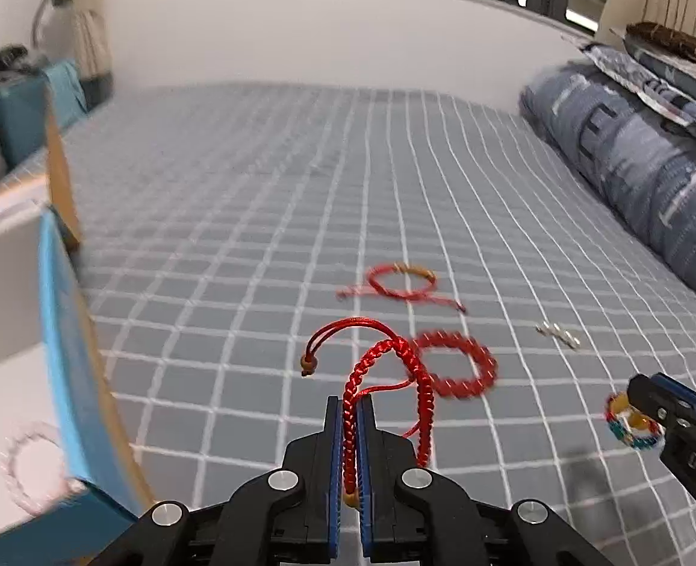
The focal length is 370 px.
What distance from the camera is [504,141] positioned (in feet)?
2.860

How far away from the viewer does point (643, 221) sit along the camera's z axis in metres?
0.564

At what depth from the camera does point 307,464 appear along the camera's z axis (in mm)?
81

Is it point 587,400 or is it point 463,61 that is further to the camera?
point 463,61

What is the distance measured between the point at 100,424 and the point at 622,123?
0.964 m

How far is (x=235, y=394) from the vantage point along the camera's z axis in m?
0.241

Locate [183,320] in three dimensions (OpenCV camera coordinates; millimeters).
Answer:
(-140, 30, 292)

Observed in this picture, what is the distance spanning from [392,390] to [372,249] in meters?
0.200

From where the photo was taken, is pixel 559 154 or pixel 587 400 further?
pixel 559 154

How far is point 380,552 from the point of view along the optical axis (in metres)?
0.058

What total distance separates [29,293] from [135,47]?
3.842 ft

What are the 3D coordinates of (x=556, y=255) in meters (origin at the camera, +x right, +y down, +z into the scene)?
(0.295, -0.046, 0.466)

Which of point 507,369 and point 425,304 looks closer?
point 507,369

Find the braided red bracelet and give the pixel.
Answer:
[389,384]

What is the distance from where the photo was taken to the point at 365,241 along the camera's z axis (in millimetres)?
434

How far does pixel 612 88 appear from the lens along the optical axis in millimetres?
658

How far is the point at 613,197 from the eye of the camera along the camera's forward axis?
658 mm

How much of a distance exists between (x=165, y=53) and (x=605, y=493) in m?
1.438
